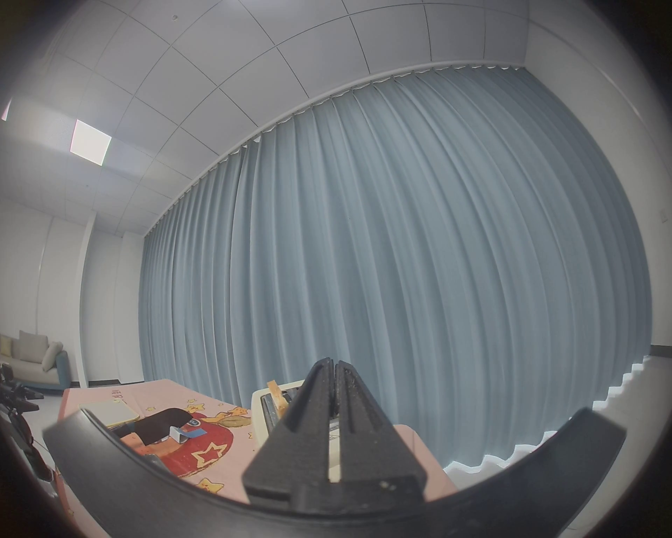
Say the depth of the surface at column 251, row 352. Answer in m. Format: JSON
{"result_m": 1.091}
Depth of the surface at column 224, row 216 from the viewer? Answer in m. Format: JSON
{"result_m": 1.446}
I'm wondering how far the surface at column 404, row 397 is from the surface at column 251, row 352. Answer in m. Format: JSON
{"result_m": 0.963}
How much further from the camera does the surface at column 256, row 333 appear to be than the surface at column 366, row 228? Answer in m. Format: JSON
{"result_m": 0.141}
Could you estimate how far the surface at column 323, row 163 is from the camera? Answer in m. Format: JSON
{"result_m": 1.131}
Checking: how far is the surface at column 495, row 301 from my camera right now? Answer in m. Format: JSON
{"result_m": 0.669}
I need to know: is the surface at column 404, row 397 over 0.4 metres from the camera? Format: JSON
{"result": true}
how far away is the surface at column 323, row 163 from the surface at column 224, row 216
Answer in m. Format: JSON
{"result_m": 1.005}
